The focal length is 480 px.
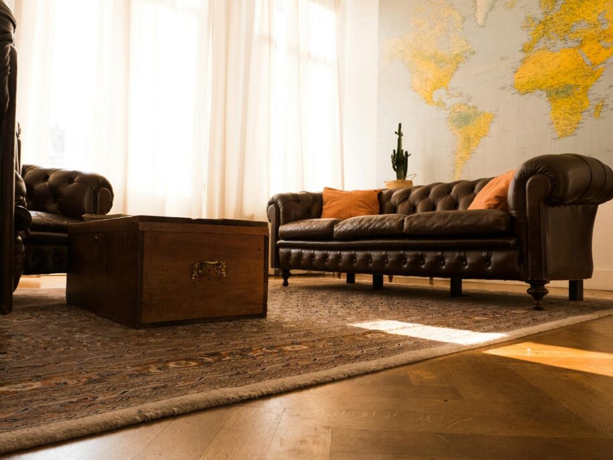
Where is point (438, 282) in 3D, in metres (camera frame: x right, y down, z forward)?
(1.22, 0.49, 4.41)

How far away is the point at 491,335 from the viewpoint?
154 cm

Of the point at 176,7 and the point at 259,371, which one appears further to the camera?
the point at 176,7

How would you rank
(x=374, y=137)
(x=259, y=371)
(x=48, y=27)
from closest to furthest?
(x=259, y=371)
(x=48, y=27)
(x=374, y=137)

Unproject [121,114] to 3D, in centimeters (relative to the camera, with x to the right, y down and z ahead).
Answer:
(-162, -101, 420)

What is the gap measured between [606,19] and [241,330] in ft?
12.9

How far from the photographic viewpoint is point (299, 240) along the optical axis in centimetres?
349

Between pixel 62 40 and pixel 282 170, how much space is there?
2.36 m

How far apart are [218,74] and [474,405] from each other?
14.5 ft

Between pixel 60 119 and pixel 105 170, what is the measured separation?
537mm

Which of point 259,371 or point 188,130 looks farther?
point 188,130

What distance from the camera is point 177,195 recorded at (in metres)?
4.49

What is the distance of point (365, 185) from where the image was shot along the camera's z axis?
571cm

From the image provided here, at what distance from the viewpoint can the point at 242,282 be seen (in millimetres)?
1807

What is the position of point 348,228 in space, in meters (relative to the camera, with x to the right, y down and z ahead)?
(0.27, -0.01, 3.08)

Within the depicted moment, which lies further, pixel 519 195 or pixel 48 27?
pixel 48 27

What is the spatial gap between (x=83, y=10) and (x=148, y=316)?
11.9 ft

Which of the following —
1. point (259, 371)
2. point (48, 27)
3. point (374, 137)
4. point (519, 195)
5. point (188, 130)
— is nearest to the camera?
point (259, 371)

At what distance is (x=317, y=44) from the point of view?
5.69m

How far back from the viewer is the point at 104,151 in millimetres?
4136

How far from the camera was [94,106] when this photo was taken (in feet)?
13.5

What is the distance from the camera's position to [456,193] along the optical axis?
3266 mm

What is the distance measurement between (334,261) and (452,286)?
766 mm
